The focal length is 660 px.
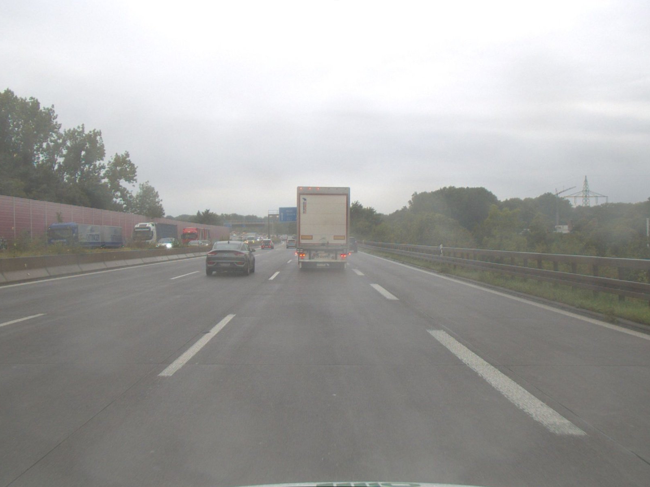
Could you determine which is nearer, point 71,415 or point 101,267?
point 71,415

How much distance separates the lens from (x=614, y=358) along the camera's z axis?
8740 millimetres

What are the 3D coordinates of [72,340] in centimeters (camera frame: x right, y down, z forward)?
(-390, 143, 1018)

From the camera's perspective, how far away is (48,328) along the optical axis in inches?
455

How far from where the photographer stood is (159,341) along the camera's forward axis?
10117 mm

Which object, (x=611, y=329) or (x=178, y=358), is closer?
(x=178, y=358)

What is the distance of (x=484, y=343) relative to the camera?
32.8ft

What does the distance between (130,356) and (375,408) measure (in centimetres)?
407

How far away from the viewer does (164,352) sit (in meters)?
9.01

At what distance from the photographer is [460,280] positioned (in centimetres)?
2545

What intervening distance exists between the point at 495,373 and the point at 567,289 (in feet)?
36.4

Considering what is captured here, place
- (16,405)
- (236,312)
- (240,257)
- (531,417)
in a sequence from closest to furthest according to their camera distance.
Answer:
(531,417), (16,405), (236,312), (240,257)

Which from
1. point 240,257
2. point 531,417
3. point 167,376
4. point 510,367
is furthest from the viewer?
point 240,257

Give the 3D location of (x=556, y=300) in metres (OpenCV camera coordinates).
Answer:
(5.85, 1.37, 16.48)

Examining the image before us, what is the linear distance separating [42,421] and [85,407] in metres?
0.53

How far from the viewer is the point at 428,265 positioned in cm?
3475

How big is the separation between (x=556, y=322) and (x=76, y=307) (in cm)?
1040

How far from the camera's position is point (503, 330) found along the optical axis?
11.4 metres

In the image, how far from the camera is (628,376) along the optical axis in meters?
7.56

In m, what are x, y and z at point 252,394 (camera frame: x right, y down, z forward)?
(-0.74, 1.46, 6.67)

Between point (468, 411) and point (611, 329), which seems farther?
point (611, 329)

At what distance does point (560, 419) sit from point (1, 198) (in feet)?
225

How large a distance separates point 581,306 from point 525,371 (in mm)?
7829
